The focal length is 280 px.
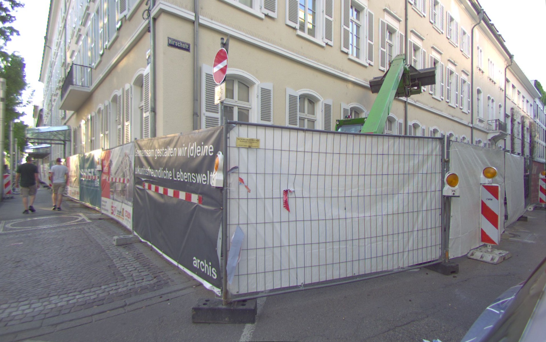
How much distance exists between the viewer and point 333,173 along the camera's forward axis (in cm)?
350

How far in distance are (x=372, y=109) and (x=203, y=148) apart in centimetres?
458

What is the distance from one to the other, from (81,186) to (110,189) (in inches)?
162

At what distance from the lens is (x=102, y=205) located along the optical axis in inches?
324

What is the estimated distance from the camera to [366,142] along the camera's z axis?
366 centimetres

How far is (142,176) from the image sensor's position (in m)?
5.22

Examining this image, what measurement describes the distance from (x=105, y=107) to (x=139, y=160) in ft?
21.6

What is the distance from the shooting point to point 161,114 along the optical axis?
6.29 meters

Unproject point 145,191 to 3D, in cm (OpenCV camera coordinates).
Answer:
(-223, 40, 510)

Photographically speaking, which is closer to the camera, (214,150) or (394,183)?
(214,150)

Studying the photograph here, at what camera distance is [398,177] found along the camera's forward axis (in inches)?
154

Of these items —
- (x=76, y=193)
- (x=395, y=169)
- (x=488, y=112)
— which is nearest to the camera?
(x=395, y=169)

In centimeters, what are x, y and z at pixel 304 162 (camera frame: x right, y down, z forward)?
(42, -6, 333)

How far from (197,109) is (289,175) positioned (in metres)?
4.08

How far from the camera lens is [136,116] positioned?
810 cm

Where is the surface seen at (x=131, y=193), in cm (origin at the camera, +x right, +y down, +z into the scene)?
(-287, 52, 587)

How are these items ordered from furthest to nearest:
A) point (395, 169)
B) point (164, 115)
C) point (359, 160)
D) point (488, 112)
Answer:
point (488, 112)
point (164, 115)
point (395, 169)
point (359, 160)

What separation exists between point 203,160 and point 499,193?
5.97 metres

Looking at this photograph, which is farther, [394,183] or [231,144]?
[394,183]

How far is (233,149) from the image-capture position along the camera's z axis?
2978 mm

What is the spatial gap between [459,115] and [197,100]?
64.1ft

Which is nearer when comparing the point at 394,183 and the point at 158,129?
the point at 394,183

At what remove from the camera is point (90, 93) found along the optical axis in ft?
42.7
